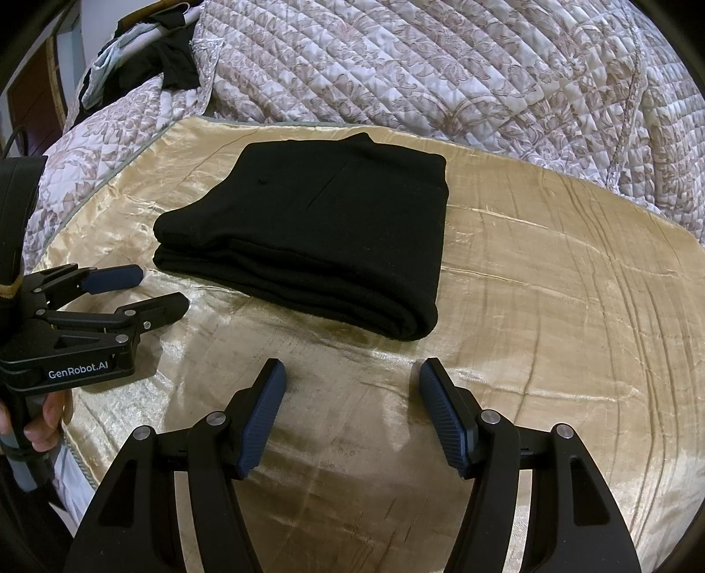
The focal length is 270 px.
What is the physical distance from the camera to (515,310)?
0.432 ft

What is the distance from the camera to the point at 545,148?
28.9 cm

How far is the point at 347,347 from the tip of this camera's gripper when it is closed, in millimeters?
14

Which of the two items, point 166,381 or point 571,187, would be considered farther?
point 571,187

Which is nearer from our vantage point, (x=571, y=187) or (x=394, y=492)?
(x=394, y=492)

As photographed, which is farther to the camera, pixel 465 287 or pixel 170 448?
pixel 465 287

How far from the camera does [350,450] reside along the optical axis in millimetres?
94

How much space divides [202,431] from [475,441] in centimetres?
8.0

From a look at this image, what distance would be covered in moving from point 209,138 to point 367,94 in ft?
0.877

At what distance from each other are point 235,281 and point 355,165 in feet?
0.441

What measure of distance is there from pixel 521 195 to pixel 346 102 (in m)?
0.299

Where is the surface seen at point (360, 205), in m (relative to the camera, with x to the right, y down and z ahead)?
(0.006, -0.055, 0.158)

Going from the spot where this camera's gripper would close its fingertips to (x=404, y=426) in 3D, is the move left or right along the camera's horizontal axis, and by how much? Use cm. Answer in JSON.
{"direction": "right", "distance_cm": 2.0}

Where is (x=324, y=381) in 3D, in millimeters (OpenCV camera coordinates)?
(-12, 37, 114)

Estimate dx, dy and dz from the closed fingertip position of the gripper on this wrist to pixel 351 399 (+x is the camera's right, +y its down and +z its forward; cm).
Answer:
(-0.1, 0.7, -2.1)

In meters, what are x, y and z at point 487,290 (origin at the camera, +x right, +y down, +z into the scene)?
(0.079, -0.003, 0.143)

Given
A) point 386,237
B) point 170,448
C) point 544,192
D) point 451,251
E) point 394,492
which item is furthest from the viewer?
point 544,192

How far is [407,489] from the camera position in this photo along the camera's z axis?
0.082 meters

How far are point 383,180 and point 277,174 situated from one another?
0.087m

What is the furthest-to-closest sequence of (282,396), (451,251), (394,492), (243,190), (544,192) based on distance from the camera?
(544,192)
(243,190)
(451,251)
(282,396)
(394,492)

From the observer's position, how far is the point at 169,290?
0.162m

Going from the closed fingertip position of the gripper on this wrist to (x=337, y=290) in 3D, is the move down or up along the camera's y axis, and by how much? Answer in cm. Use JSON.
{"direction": "up", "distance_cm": 3.9}

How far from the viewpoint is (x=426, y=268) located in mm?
122

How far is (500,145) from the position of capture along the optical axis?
0.316 m

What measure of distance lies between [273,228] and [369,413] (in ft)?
0.331

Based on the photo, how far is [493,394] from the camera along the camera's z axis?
0.104 m

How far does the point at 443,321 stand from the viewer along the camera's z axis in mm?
132
